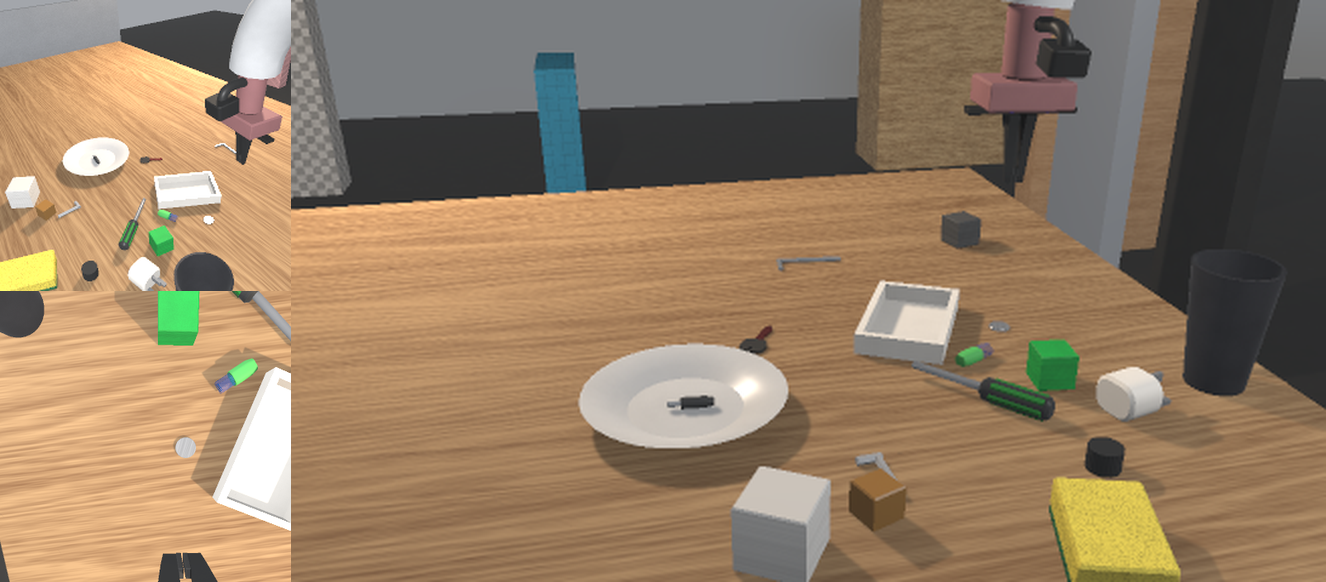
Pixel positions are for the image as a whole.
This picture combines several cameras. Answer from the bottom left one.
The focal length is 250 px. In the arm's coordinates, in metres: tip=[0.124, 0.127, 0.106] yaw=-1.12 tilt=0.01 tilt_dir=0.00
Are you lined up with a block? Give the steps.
Block: pixel (178, 315)
Going straight down, the gripper lands at: (169, 493)
Error right in the image ~ 0.007 m
Error up in the image ~ 0.151 m
Image right, in the arm's axes = (cos(yaw), sin(yaw)) = (cos(-1.12), sin(-1.12)) = (0.436, -0.900)
Image up, in the arm's axes = (-sin(yaw), cos(yaw)) = (0.900, 0.436)
Move = error right * image right + error up * image up = 0.007 * (0.436, -0.900) + 0.151 * (0.900, 0.436) = (0.139, 0.060) m
Target = tip + move = (0.124, 0.127) + (0.139, 0.060) = (0.263, 0.187) m
Length of the move = sqrt(0.139**2 + 0.060**2) = 0.151 m
Lined up (within 0.02 m)? 0.151 >= 0.02, so no
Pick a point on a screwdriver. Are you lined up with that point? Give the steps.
Screwdriver: pixel (250, 291)
Going straight down, the gripper lands at: (169, 493)
Error right in the image ~ 0.069 m
Error up in the image ~ 0.175 m
Image right, in the arm's axes = (cos(yaw), sin(yaw)) = (cos(-1.12), sin(-1.12)) = (0.436, -0.900)
Image up, in the arm's axes = (-sin(yaw), cos(yaw)) = (0.900, 0.436)
Move = error right * image right + error up * image up = 0.069 * (0.436, -0.900) + 0.175 * (0.900, 0.436) = (0.188, 0.014) m
Target = tip + move = (0.124, 0.127) + (0.188, 0.014) = (0.312, 0.141) m
Length of the move = sqrt(0.188**2 + 0.014**2) = 0.189 m
Lined up (within 0.02 m)? 0.189 >= 0.02, so no
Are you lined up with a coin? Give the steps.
Coin: pixel (185, 447)
Going straight down, the gripper lands at: (169, 493)
Error right in the image ~ 0.017 m
Error up in the image ~ 0.046 m
Image right, in the arm's axes = (cos(yaw), sin(yaw)) = (cos(-1.12), sin(-1.12)) = (0.436, -0.900)
Image up, in the arm's axes = (-sin(yaw), cos(yaw)) = (0.900, 0.436)
Move = error right * image right + error up * image up = 0.017 * (0.436, -0.900) + 0.046 * (0.900, 0.436) = (0.049, 0.005) m
Target = tip + move = (0.124, 0.127) + (0.049, 0.005) = (0.173, 0.132) m
Length of the move = sqrt(0.049**2 + 0.005**2) = 0.049 m
Lined up (within 0.02 m)? 0.049 >= 0.02, so no
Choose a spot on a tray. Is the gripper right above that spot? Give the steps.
Tray: pixel (284, 449)
Going straight down, the gripper lands at: (169, 493)
Error right in the image ~ 0.112 m
Error up in the image ~ 0.043 m
Image right, in the arm's axes = (cos(yaw), sin(yaw)) = (cos(-1.12), sin(-1.12)) = (0.436, -0.900)
Image up, in the arm's axes = (-sin(yaw), cos(yaw)) = (0.900, 0.436)
Move = error right * image right + error up * image up = 0.112 * (0.436, -0.900) + 0.043 * (0.900, 0.436) = (0.088, -0.082) m
Target = tip + move = (0.124, 0.127) + (0.088, -0.082) = (0.212, 0.045) m
Length of the move = sqrt(0.088**2 + (-0.082)**2) = 0.120 m
Lined up (within 0.02 m)? 0.120 >= 0.02, so no
